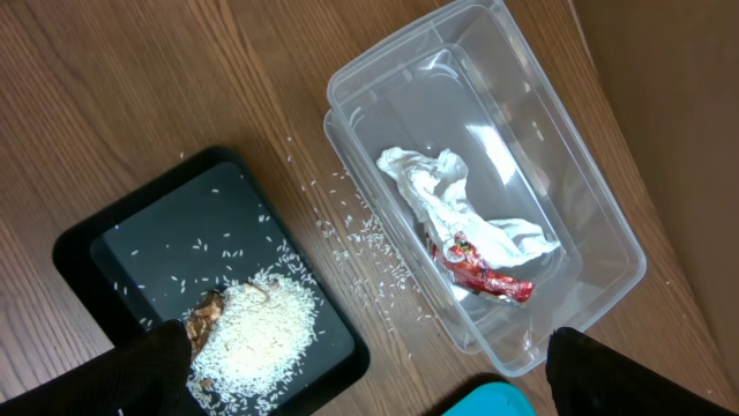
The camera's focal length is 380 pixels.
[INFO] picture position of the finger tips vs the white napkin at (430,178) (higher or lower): lower
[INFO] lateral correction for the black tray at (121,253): left
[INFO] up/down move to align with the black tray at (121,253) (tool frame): 12.9 centimetres down
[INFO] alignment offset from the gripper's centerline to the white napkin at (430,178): 5.7 centimetres to the right and 6.1 centimetres down
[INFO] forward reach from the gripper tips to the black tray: 24.0 centimetres
